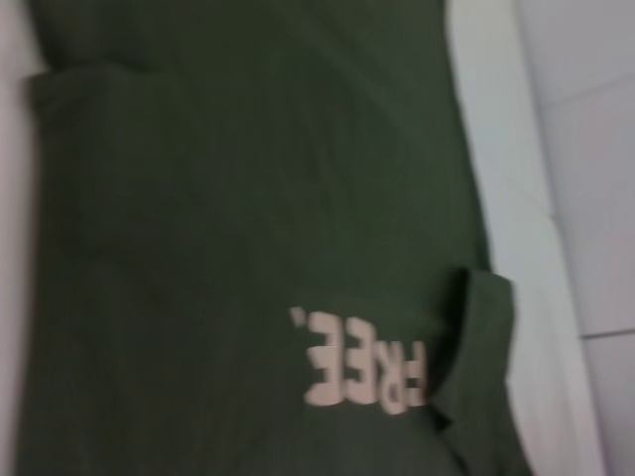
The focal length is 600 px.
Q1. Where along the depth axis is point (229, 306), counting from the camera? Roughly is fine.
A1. 31 centimetres

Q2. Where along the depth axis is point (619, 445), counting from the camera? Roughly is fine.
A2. 83 centimetres

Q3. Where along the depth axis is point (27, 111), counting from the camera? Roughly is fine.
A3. 24 centimetres

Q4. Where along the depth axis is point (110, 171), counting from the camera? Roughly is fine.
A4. 27 centimetres

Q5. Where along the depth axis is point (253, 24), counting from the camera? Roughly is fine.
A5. 39 centimetres

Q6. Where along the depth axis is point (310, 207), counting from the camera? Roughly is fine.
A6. 39 centimetres

